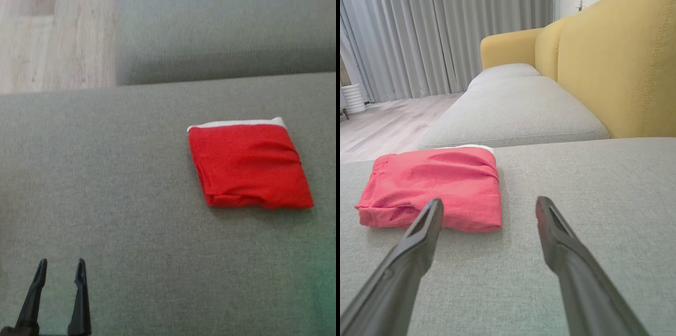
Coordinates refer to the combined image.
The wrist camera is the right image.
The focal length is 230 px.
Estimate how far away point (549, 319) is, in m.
0.167
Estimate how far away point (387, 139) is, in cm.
190.5
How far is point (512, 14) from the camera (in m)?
3.017
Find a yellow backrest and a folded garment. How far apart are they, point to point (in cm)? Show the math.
Yellow backrest: pixel (654, 65), depth ≈ 47.8 cm
Folded garment: pixel (435, 186), depth ≈ 25.6 cm
Gap in the image plane ≈ 48.9 cm
Depth gap = 47.8 - 25.6 = 22.2 cm
Distance = √(gap in the image plane² + depth gap²) = √(48.9² + 22.2²) = 53.7 cm
